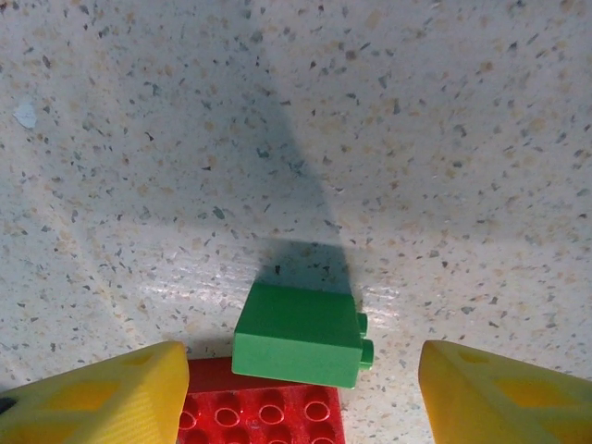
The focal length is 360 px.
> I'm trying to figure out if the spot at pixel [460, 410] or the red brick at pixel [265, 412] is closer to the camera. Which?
The spot at pixel [460, 410]
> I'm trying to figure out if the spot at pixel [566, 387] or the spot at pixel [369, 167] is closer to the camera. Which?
The spot at pixel [566, 387]
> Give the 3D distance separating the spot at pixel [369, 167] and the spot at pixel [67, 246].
Roughly 4.6in
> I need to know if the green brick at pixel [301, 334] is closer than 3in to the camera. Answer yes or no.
No
